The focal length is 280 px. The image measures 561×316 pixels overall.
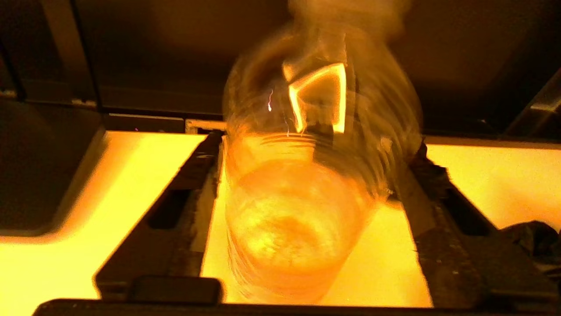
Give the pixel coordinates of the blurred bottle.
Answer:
(298, 219)

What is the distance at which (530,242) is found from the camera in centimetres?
24.3

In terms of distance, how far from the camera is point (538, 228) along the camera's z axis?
24.9 cm

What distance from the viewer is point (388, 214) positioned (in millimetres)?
263
